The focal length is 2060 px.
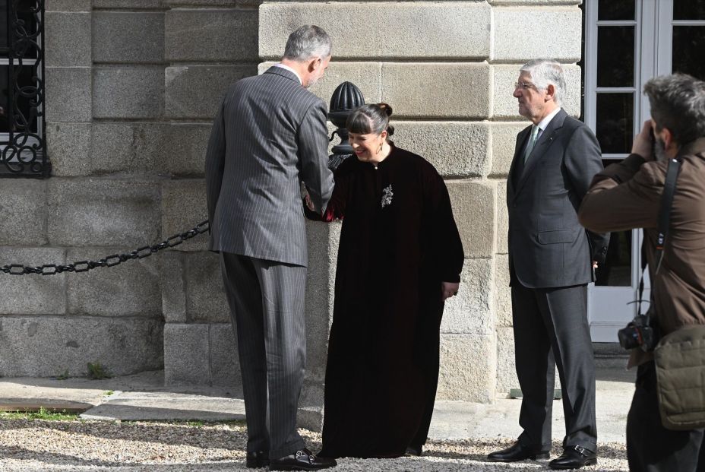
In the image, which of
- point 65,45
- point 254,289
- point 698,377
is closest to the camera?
point 698,377

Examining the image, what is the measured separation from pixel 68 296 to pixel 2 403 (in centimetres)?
163

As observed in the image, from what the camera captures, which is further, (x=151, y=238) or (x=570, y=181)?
(x=151, y=238)

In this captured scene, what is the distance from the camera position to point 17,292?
13898 millimetres

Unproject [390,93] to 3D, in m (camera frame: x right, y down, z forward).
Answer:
(0.22, -0.81, 11.78)

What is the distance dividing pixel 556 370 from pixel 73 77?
3800 millimetres

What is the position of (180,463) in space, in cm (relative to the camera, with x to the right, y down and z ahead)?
(-82, 108, 979)

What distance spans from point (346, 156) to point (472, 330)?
1.80 meters

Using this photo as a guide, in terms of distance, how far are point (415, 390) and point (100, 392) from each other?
3737mm

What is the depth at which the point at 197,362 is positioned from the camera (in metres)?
13.3

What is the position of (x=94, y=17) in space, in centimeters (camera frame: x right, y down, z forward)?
(-173, -147, 1380)

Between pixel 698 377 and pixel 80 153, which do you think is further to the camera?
pixel 80 153

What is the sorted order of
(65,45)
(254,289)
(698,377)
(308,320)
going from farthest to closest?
1. (65,45)
2. (308,320)
3. (254,289)
4. (698,377)

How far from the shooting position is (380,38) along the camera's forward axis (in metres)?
11.7

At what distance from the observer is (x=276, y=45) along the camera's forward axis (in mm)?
11750

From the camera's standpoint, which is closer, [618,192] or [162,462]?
[618,192]

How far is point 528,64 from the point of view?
9.59 m

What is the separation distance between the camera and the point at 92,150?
13875 mm

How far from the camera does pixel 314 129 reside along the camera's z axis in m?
8.95

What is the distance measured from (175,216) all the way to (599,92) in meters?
3.32

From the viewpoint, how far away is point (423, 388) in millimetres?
9969

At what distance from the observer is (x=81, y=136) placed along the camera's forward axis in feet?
45.5

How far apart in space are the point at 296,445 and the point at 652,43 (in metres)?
6.34
